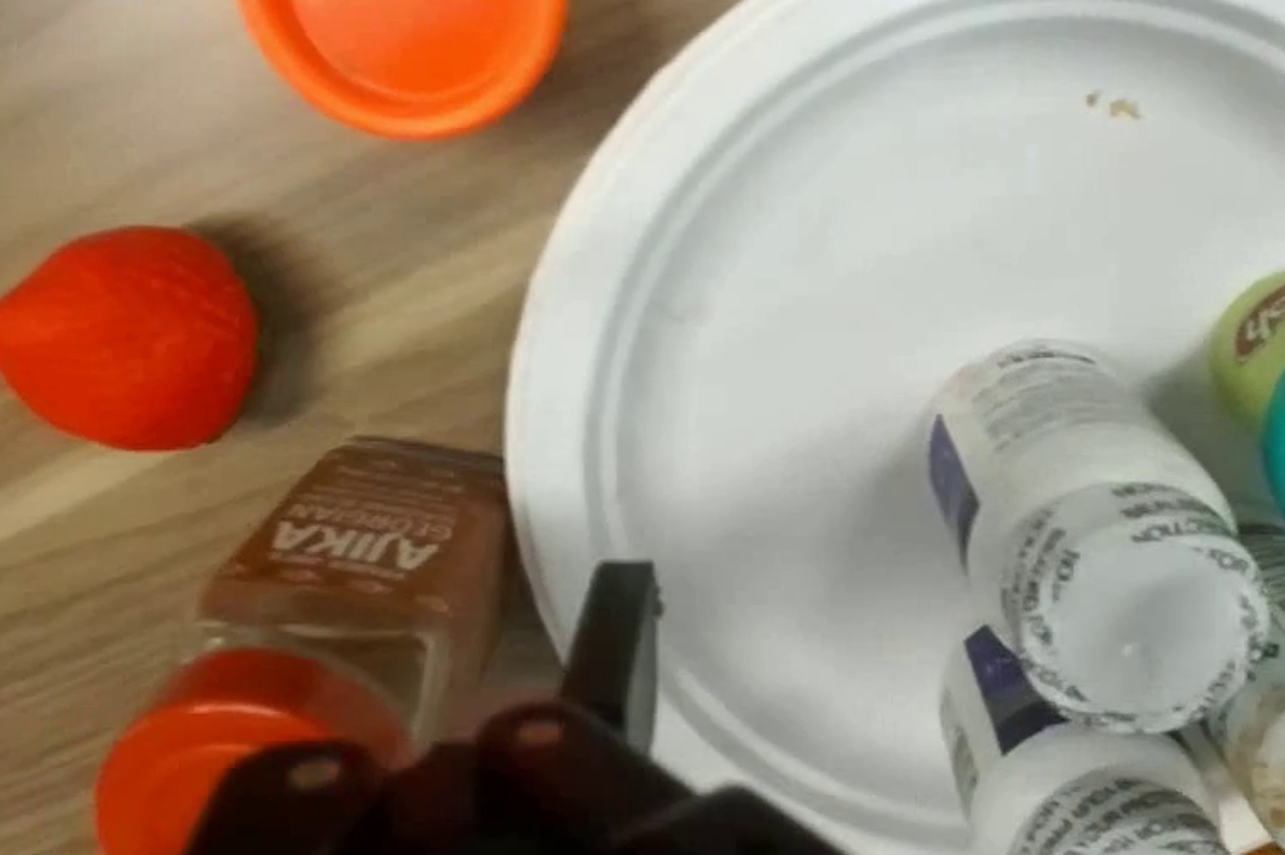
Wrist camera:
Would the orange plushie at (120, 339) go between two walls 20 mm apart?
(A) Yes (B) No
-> B
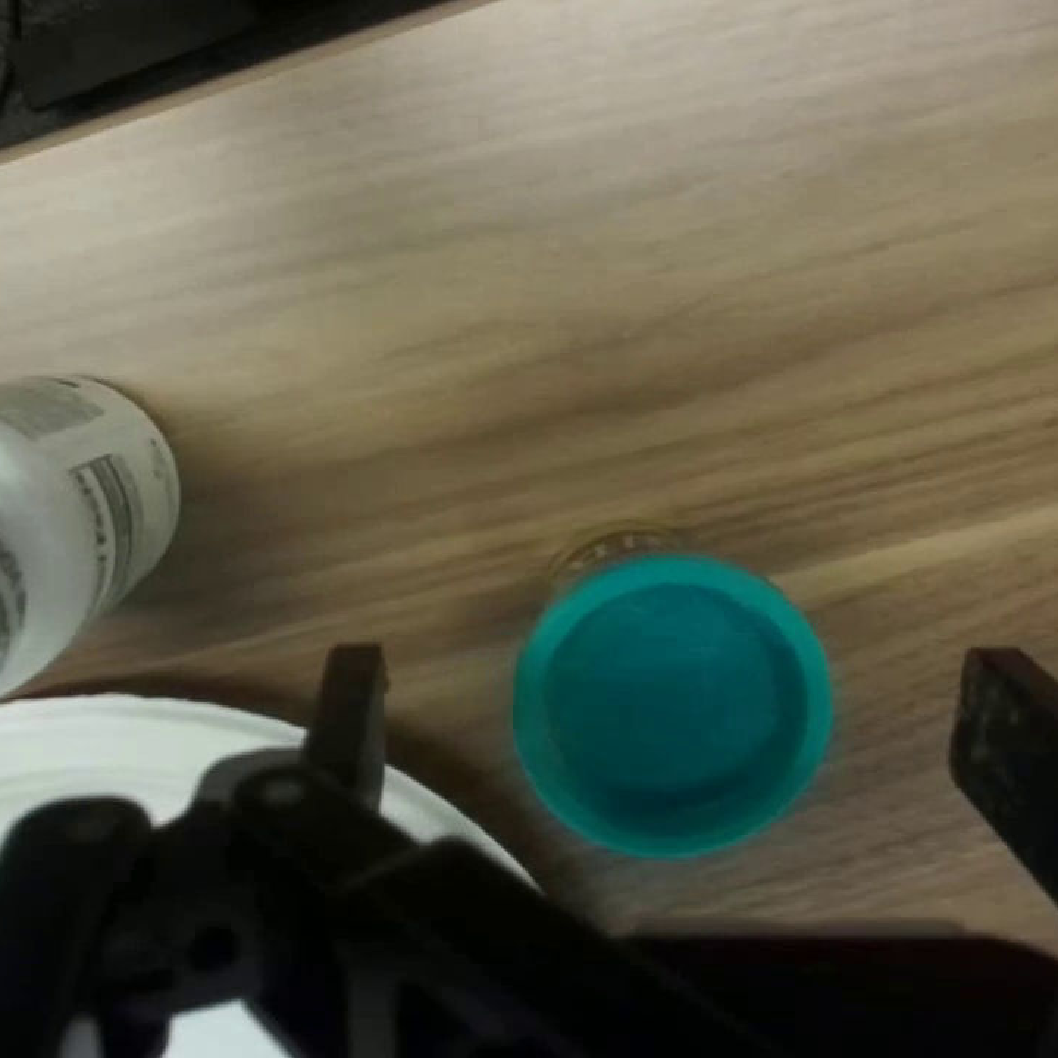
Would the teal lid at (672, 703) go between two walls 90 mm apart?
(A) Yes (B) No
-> A
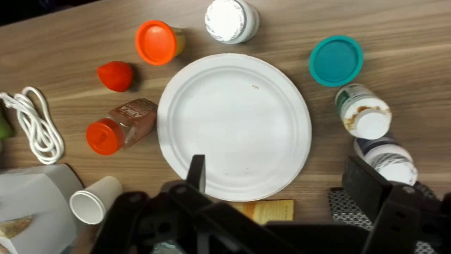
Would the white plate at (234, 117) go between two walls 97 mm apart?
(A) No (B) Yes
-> A
